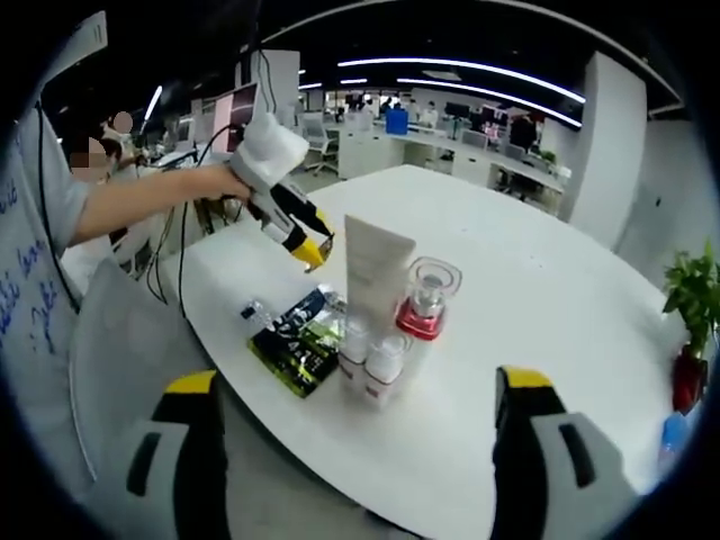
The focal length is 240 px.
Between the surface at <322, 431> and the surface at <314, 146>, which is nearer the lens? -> the surface at <322, 431>
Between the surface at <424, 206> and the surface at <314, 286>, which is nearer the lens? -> the surface at <314, 286>
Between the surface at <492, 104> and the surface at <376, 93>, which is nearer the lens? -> the surface at <492, 104>
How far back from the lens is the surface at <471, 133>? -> 2.74 metres
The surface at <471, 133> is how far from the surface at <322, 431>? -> 3.72 metres
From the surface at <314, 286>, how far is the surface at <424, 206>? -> 0.46 metres
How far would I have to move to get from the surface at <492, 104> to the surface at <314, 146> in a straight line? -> 3.67 metres
